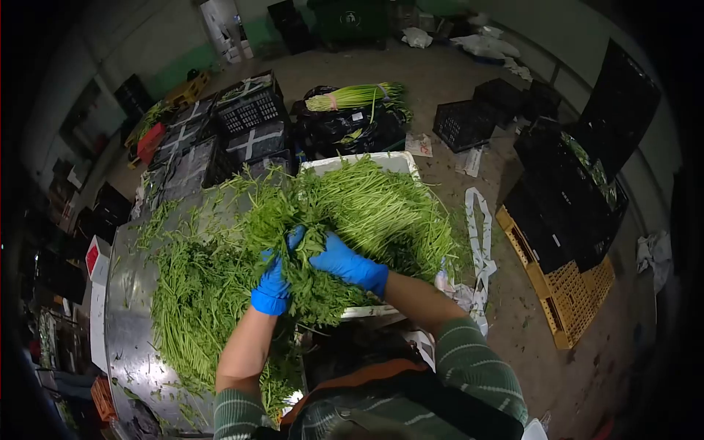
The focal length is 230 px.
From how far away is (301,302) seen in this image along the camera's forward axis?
14.62 inches

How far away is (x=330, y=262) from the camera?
354 millimetres

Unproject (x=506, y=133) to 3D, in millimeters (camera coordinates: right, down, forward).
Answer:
(1694, -954, 1772)

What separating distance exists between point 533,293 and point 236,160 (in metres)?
2.284

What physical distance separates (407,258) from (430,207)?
0.180 meters

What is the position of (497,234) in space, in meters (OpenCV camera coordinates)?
(1.099, 0.076, 1.359)

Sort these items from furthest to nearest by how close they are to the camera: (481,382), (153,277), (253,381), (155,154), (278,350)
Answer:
(155,154)
(153,277)
(278,350)
(253,381)
(481,382)

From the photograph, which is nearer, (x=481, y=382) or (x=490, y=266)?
(x=481, y=382)

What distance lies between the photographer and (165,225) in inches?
28.11

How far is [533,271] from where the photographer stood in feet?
3.602

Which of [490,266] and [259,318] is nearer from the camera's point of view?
[259,318]

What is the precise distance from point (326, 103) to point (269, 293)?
3.890ft

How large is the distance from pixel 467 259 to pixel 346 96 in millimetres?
1283

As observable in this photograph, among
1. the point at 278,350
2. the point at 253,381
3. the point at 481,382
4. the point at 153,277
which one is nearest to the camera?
the point at 481,382

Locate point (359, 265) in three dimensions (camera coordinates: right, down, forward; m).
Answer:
(0.023, 0.067, 0.355)

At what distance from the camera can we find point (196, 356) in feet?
1.389

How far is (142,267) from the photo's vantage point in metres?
0.641

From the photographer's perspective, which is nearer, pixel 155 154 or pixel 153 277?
pixel 153 277

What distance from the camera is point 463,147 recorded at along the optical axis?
1683 millimetres

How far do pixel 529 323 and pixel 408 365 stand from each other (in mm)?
1461

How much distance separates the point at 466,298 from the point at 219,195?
4.535 ft

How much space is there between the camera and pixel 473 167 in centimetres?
159.6

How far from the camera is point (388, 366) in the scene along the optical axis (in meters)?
0.249
